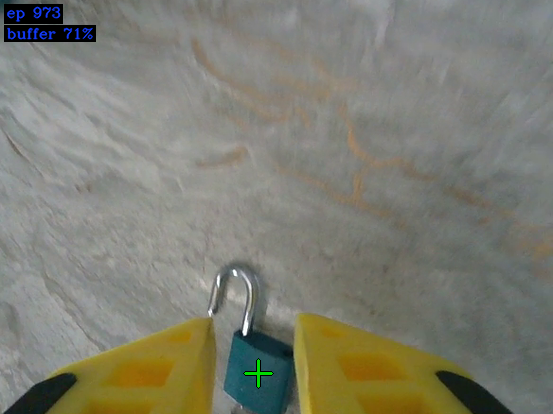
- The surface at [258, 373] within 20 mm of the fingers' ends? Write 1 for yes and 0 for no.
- 0
